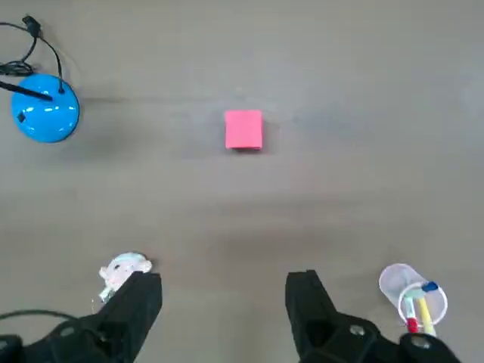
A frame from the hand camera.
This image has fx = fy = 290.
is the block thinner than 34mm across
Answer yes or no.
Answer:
no
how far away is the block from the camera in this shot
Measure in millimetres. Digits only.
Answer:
481
